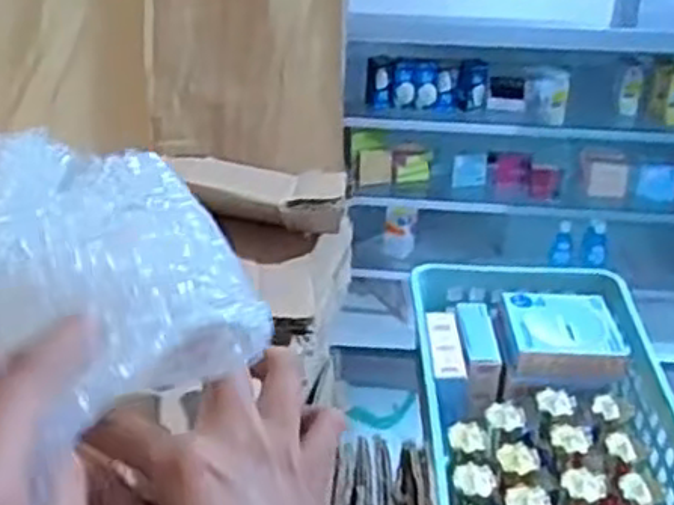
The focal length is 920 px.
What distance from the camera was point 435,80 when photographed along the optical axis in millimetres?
1892

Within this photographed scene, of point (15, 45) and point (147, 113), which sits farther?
point (147, 113)

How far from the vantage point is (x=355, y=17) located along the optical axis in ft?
6.089

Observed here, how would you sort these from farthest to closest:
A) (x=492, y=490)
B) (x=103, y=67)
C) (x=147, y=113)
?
1. (x=147, y=113)
2. (x=103, y=67)
3. (x=492, y=490)

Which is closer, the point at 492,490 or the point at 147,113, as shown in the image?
the point at 492,490

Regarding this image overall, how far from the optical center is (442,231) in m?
2.039

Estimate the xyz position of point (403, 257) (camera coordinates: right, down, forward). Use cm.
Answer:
(13.9, 0.9, 206.5)

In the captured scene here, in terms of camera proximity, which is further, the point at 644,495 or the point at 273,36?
the point at 273,36

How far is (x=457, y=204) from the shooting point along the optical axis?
200.9 centimetres

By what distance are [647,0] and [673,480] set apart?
55.87 inches

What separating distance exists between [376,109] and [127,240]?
1.645 meters

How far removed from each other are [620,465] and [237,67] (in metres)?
0.530

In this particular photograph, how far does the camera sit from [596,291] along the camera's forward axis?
2.009ft

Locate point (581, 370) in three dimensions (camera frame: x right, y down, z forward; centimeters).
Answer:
(14.2, 6.9, 56.2)

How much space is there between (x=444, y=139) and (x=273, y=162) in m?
1.054

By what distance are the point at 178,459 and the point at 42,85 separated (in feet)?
1.542

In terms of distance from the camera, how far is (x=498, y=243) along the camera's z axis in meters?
2.032

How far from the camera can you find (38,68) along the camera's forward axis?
681 millimetres

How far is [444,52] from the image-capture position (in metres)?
1.871

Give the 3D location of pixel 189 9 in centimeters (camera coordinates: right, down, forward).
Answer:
(-13.7, -22.2, 82.9)

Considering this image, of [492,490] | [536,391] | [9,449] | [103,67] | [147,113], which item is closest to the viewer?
[9,449]

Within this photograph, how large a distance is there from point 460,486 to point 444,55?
1477mm

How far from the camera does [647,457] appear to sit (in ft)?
1.721
